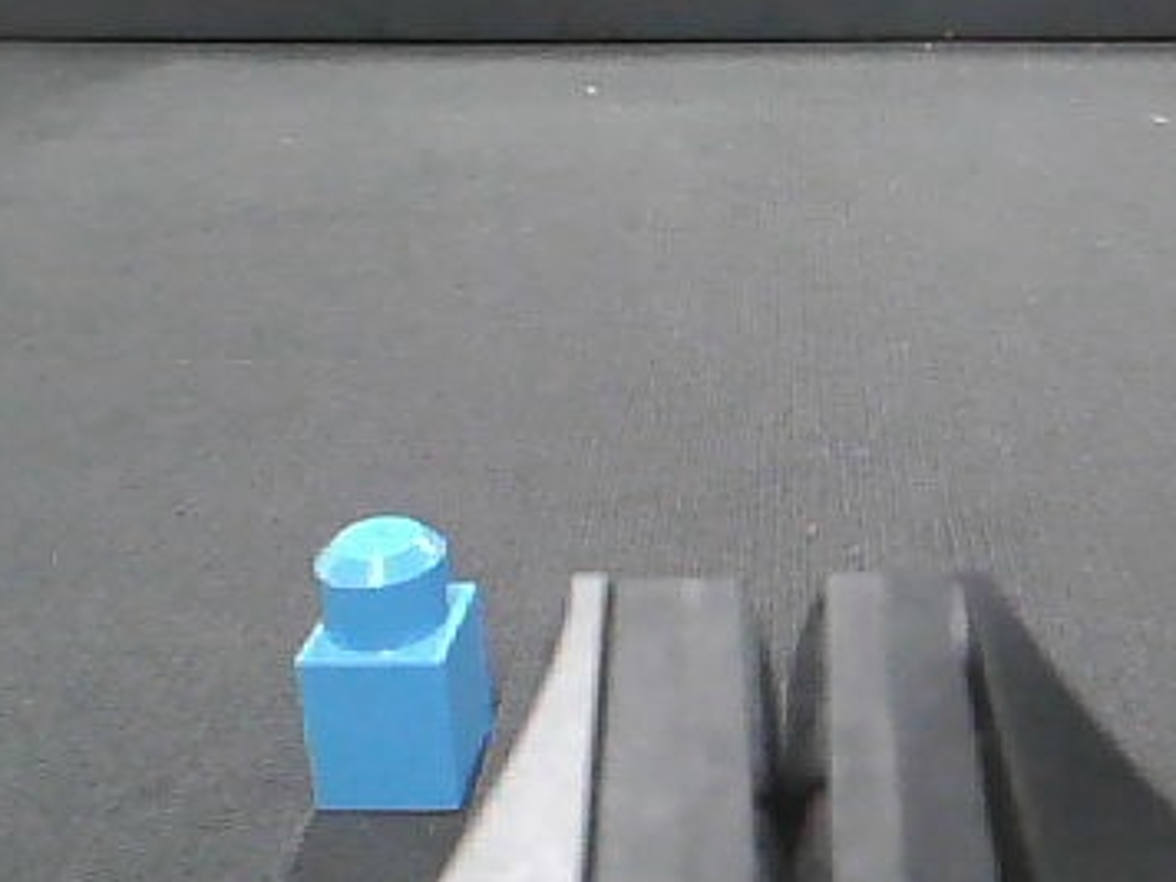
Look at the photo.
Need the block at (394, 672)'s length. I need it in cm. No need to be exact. I make the block at (394, 672) about 6 cm.
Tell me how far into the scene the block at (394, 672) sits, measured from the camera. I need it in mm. Approximately 351 mm.
